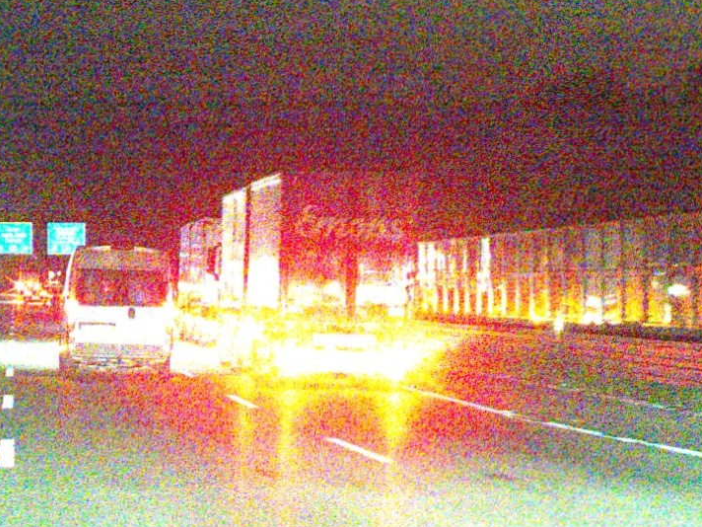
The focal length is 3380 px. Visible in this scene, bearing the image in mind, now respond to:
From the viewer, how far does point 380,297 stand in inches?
2424

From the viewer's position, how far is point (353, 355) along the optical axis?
61672 mm

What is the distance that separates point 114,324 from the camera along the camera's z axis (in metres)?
61.3

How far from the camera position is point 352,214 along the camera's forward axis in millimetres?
61520

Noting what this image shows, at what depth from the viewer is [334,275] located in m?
61.5

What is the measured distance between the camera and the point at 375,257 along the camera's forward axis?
61544 mm

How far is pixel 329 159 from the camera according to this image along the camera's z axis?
6149 centimetres

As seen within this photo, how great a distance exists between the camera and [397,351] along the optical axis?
61.9 meters

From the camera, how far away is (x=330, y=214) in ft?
202
